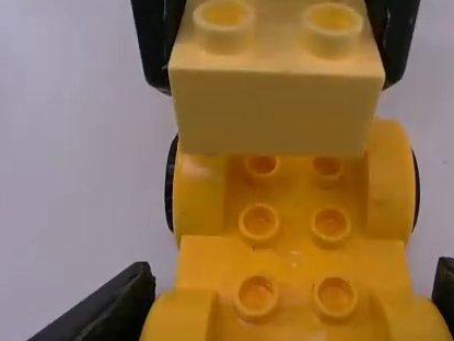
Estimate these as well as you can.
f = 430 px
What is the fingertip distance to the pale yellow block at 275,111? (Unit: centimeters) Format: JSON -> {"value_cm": 4.3}
